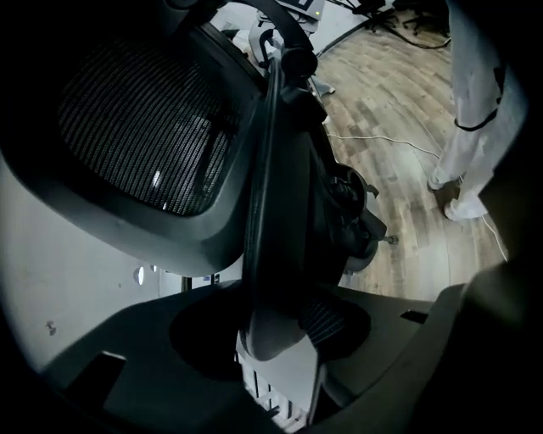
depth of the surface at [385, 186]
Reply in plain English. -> It's roughly 75.0 cm from the lens.
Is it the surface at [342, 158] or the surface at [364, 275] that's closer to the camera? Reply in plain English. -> Closer: the surface at [364, 275]
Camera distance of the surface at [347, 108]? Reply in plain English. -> Maybe 102.9 cm.
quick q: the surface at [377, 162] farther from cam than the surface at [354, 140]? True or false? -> false
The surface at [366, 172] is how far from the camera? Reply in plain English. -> 87.4 cm.
